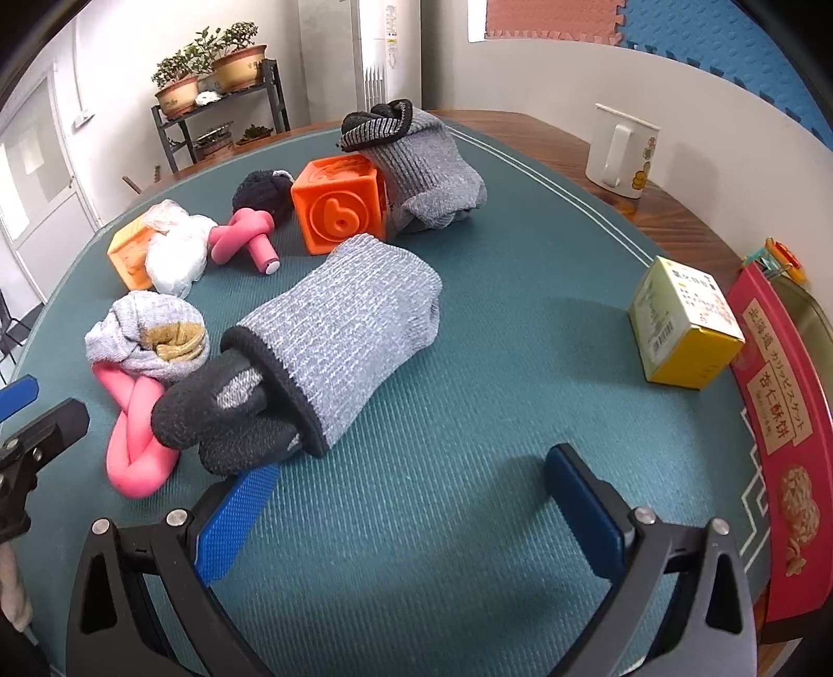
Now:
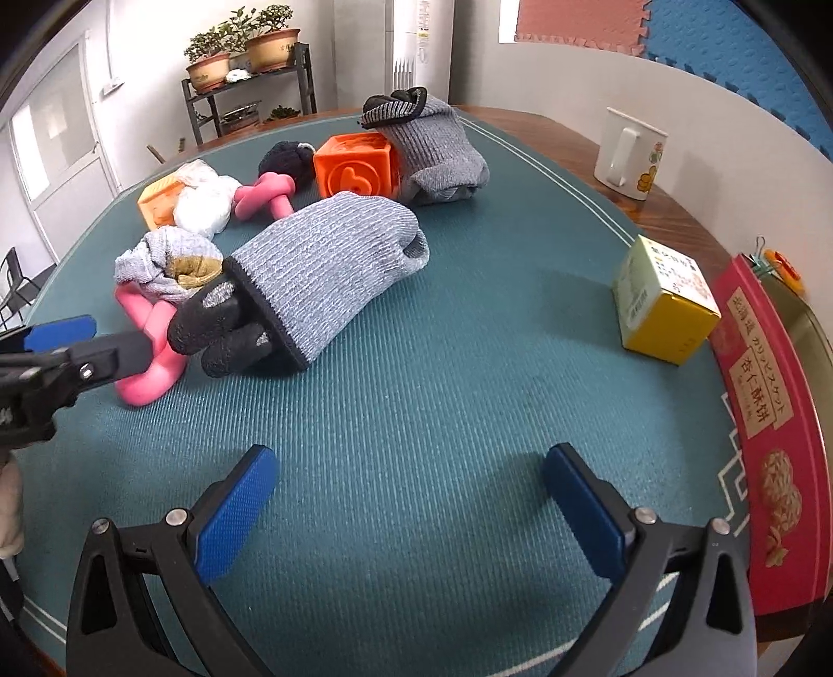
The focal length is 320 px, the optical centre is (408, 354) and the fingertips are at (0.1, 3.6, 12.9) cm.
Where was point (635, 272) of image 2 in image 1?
[657, 298]
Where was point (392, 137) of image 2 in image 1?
[377, 160]
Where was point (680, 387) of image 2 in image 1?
[703, 413]
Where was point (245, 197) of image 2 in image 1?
[221, 238]
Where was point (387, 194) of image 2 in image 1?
[377, 226]
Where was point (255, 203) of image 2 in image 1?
[232, 245]
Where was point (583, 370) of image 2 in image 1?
[611, 415]
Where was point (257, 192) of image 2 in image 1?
[233, 232]
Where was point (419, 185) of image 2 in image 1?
[413, 214]
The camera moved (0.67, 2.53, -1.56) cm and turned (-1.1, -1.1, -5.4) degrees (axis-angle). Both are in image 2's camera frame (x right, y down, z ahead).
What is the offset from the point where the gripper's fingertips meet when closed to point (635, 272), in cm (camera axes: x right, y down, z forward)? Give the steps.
In image 1: (657, 298)
Lens distortion: too large to triangulate
Estimated depth ≈ 13.1 cm
Right of the camera ≈ 11.8 cm
Down from the camera ≈ -4.3 cm
From the fingertips = (right, down, depth) − fingertips = (11.8, -4.3, 13.1) − (0.1, 3.6, 12.9) = (11.7, -7.9, 0.2) cm
Between the fingers? no
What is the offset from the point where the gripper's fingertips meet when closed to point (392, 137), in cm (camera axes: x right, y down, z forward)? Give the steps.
In image 1: (377, 160)
Lens distortion: too large to triangulate
Estimated depth ≈ 17.1 cm
Right of the camera ≈ -1.1 cm
Down from the camera ≈ -13.9 cm
From the fingertips = (right, down, depth) − fingertips = (-1.1, -13.9, 17.1) − (0.1, 3.6, 12.9) = (-1.2, -17.5, 4.2) cm
Between the fingers? no
